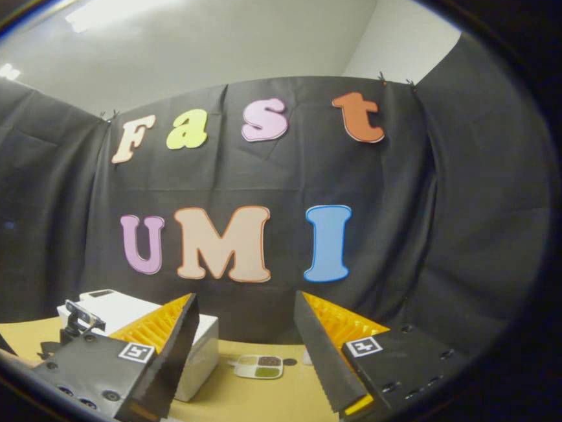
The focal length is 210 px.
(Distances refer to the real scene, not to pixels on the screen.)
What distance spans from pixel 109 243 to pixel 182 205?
1.617ft

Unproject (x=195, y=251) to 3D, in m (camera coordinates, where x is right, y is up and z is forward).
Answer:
(-0.313, -0.177, 0.716)

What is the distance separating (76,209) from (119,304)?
708 mm

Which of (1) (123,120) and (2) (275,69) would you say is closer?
(1) (123,120)

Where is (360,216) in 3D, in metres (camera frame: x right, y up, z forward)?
(0.286, -0.024, 0.709)

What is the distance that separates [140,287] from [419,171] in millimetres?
1318

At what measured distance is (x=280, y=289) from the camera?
0.701 m

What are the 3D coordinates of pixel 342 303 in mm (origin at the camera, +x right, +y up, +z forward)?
(246, -388, 697)

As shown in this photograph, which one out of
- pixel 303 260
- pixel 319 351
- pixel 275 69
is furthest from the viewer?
pixel 275 69

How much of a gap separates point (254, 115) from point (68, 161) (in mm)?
1039

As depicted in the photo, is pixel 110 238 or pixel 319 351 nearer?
pixel 319 351

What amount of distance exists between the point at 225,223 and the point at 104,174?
0.767 metres

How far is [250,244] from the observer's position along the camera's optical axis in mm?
708

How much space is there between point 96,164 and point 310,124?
1.161 m

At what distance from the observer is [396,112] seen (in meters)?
0.712

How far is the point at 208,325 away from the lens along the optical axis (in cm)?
47.0

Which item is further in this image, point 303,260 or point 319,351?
point 303,260

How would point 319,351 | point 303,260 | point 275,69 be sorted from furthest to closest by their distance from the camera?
point 275,69 → point 303,260 → point 319,351

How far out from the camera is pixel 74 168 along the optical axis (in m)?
0.679

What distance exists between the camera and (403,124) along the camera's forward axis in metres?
0.710

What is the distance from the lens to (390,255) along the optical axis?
699 millimetres

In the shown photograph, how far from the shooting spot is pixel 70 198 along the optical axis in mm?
667

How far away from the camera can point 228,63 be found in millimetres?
1447
